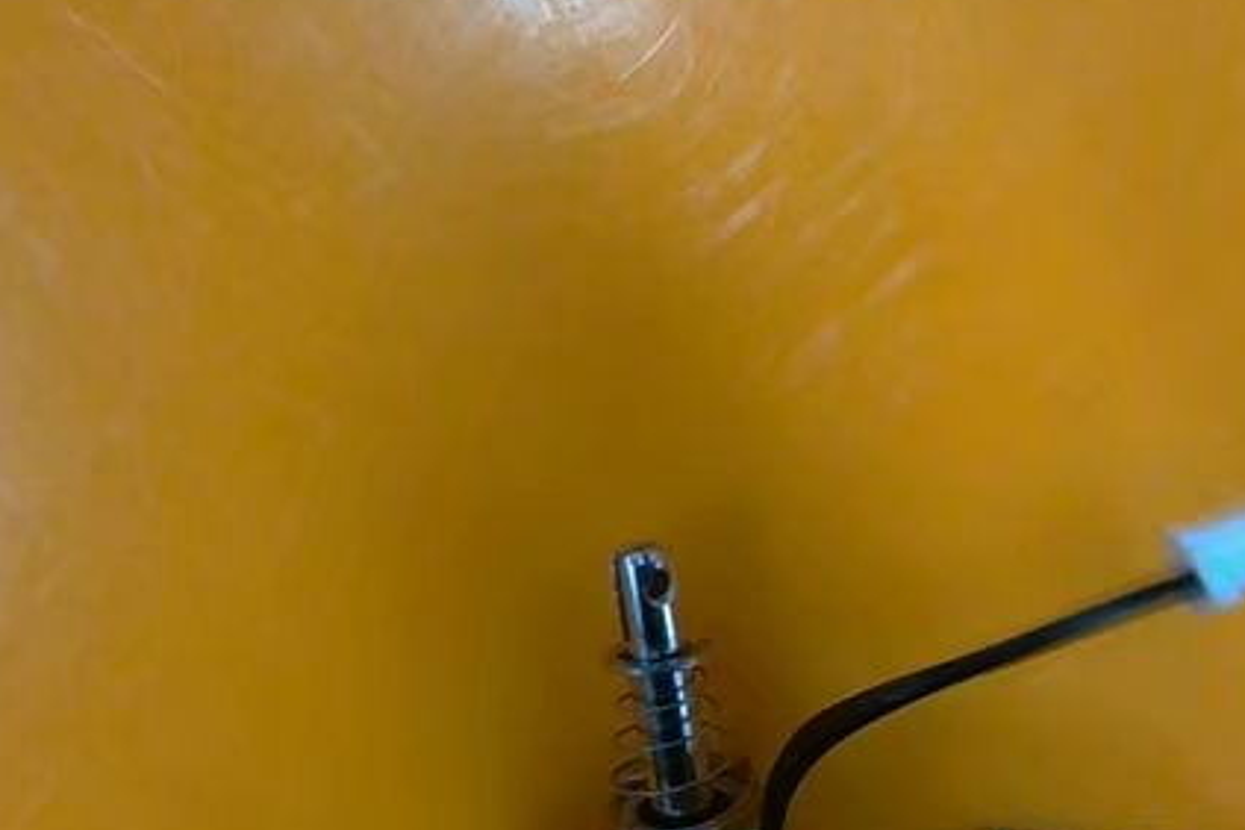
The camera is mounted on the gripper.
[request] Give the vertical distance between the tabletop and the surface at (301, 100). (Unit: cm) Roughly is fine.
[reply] About 0 cm.
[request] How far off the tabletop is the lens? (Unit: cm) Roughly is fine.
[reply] About 11 cm.
